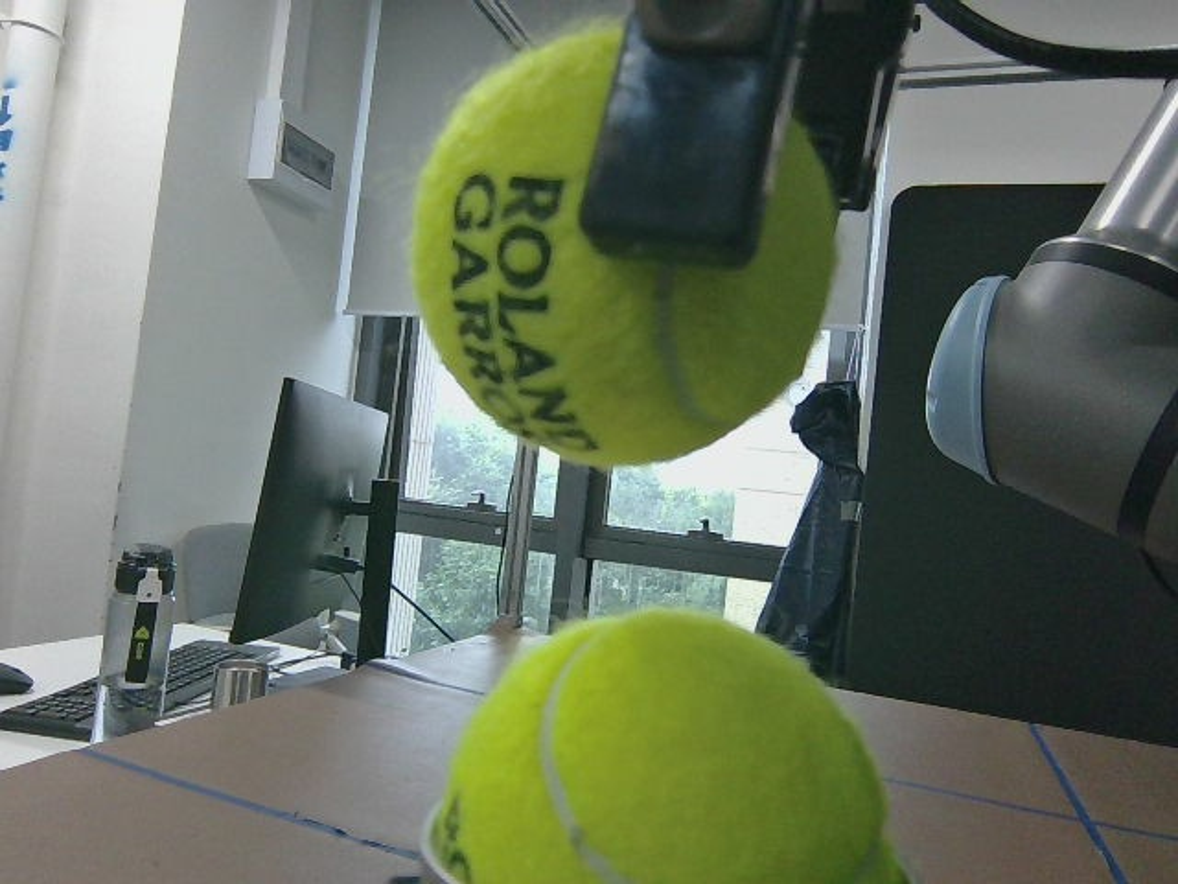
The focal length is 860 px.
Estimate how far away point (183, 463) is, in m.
2.381
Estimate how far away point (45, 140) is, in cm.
227.9
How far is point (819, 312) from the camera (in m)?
0.131
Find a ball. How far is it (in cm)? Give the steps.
Position in the image: (612, 360)
Opposite edges: (430, 158), (805, 358)
Apparent size = sqrt((805 - 430)^2 + (358 - 158)^2) = 425 px
Actual size ≈ 6.4 cm
Depth = focal length * actual size / apparent size = 860 * 6.4 / 425 = 13.0 cm
